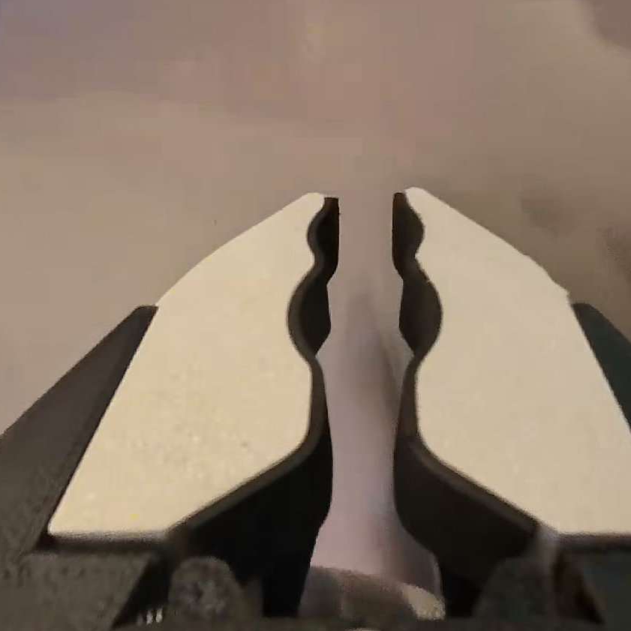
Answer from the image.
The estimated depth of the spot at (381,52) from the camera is 162 mm.
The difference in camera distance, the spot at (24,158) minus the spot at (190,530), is 178 mm.
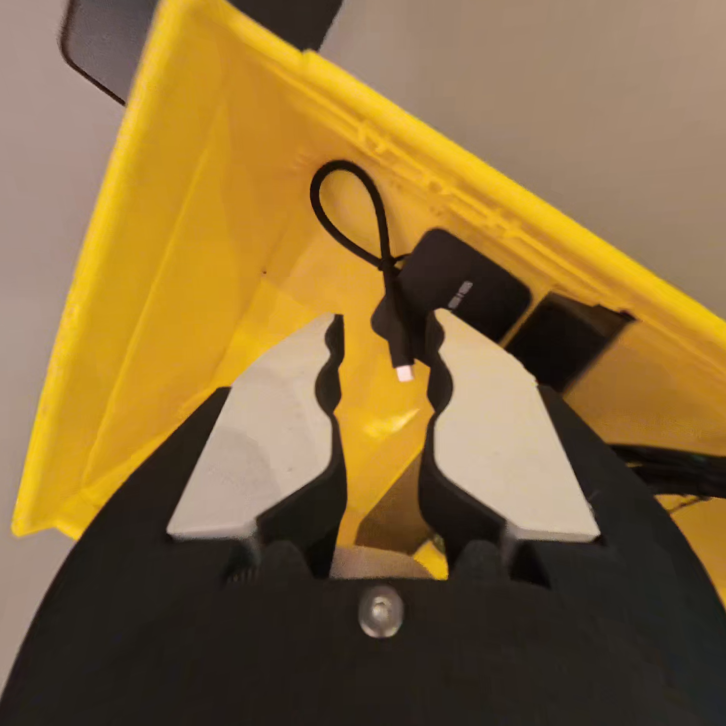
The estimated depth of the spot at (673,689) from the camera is 42 mm.
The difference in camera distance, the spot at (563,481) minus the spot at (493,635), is 21 mm.
